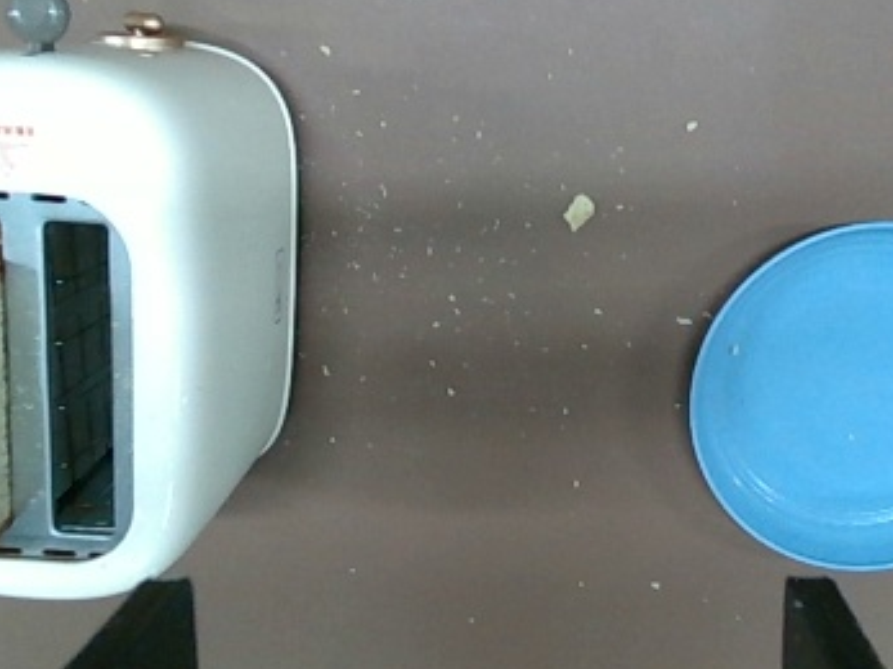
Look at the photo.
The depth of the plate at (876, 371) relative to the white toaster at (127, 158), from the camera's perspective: farther.
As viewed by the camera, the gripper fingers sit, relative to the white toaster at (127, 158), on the right.
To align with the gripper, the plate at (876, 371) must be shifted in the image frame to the left.
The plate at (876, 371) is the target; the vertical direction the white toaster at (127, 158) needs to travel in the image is down.
